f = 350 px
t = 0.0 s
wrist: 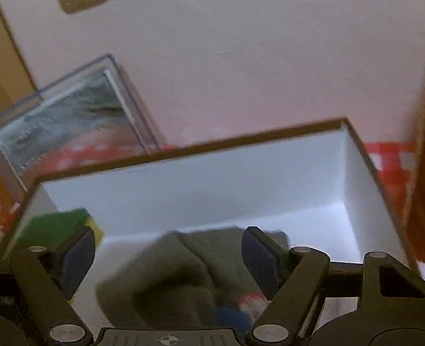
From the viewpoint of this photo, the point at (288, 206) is 38 cm away.
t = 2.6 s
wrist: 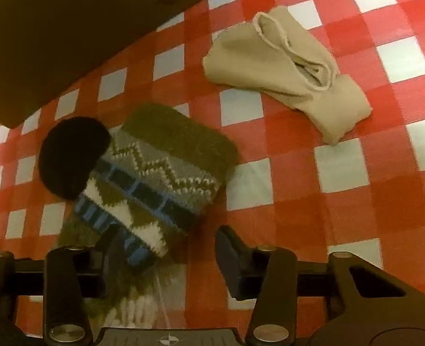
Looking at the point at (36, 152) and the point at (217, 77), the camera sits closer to the point at (217, 77).
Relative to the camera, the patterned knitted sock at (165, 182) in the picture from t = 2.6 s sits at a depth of 19 cm.
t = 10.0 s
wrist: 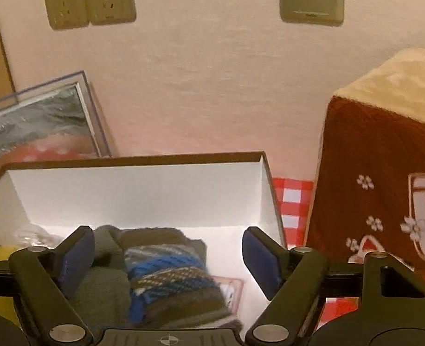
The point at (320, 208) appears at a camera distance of 34 cm.
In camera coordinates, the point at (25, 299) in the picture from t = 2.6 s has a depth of 24 cm.
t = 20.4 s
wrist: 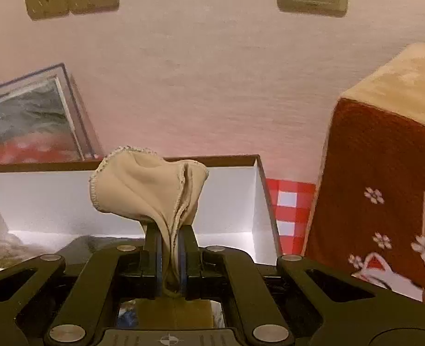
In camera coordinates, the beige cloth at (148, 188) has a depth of 15 cm.
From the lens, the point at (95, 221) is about 41 cm away.
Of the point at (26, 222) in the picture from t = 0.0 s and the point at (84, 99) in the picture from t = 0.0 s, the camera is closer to the point at (26, 222) in the picture from t = 0.0 s.
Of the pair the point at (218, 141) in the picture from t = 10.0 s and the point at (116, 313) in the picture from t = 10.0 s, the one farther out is the point at (218, 141) in the picture from t = 10.0 s.
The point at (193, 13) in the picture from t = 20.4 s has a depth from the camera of 41 cm.
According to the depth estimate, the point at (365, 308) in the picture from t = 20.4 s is 7 cm from the camera.
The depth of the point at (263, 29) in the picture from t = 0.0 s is 40 cm.
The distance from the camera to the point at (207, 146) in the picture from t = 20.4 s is 53 cm.
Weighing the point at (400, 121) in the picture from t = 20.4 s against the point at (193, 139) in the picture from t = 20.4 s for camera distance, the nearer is the point at (400, 121) in the picture from t = 20.4 s.
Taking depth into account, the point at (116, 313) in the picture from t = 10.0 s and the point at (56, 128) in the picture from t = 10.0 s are 33 cm apart.
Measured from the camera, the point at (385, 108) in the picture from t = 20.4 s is 22 cm away.
